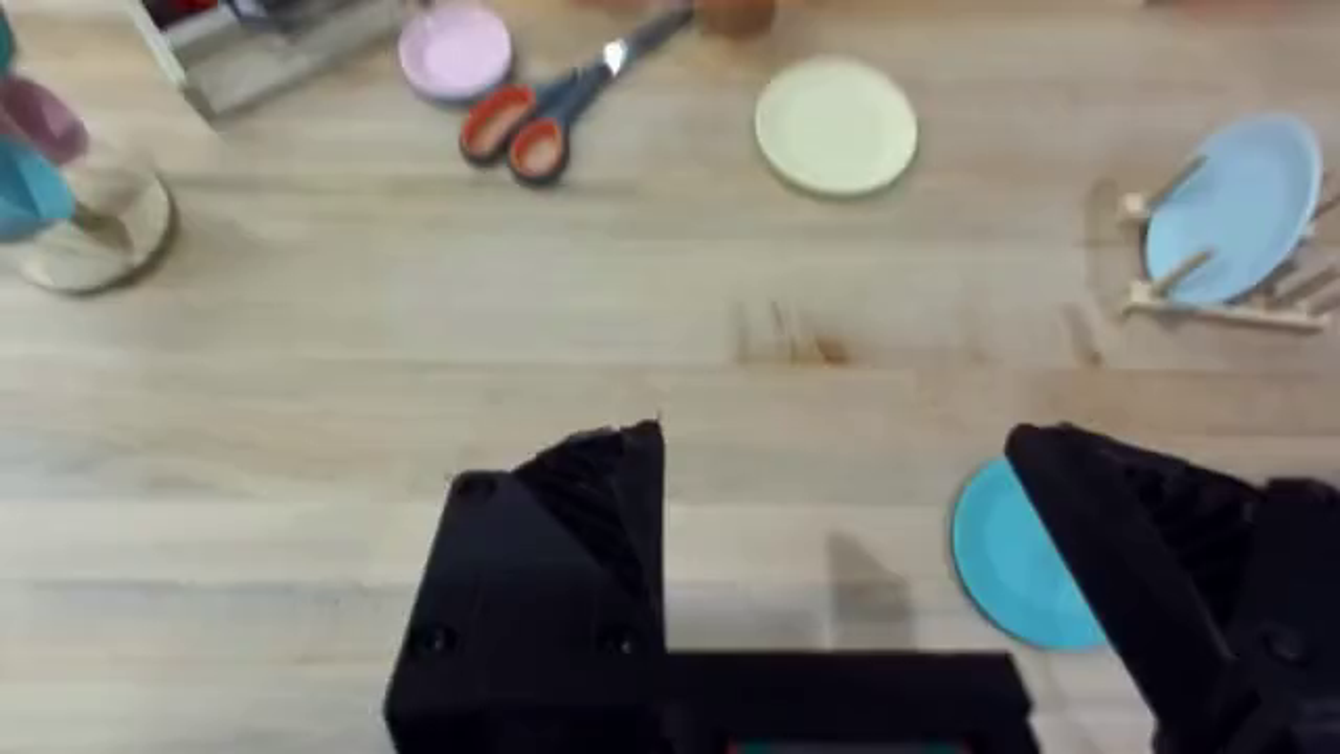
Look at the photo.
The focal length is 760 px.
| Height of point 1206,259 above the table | 5.9 cm |
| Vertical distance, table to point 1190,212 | 4.4 cm |
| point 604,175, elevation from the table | 0.0 cm |
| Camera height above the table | 45.6 cm |
